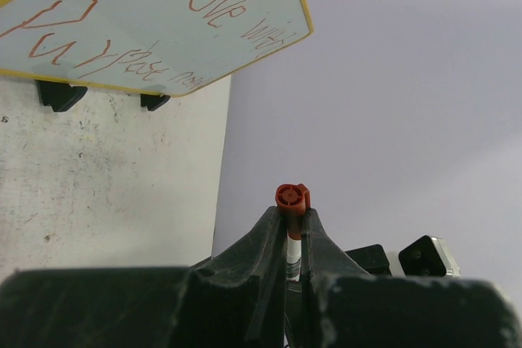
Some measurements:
the red-orange cap distance to camera (cm) ... 12.9
the whiteboard distance to camera (cm) ... 26.1
the red-orange cap grasp width (cm) ... 1.4
line length the red-orange cap at (291, 195) to the whiteboard at (151, 46) (cm) ... 21.5
